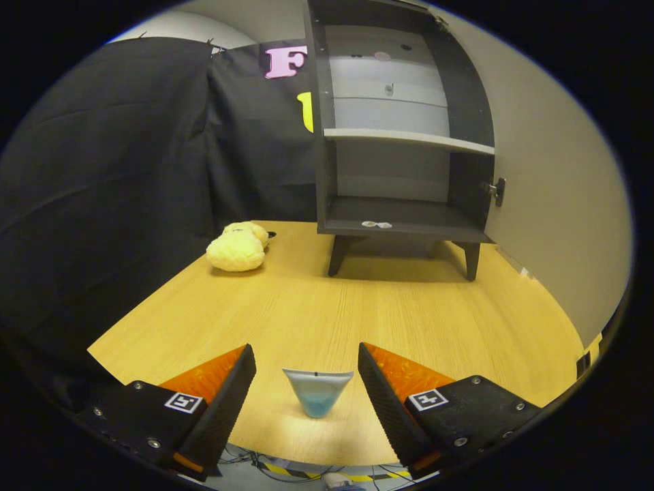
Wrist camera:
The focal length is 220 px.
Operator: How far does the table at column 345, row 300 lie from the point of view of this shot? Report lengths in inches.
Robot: 15.6 in
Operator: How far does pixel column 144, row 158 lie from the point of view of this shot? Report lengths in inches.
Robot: 21.9 in
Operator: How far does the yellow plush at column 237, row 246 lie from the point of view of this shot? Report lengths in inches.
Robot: 18.1 in
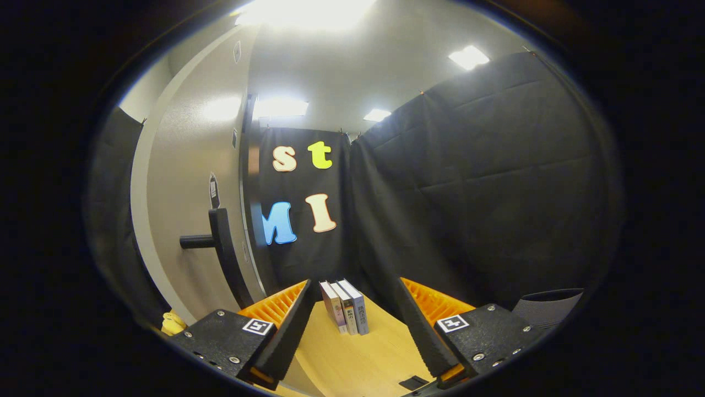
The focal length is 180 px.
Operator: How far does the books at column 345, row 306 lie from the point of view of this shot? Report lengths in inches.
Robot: 19.9 in
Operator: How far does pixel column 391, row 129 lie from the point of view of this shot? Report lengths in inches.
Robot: 43.0 in
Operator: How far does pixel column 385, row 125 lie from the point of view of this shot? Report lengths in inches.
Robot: 45.4 in
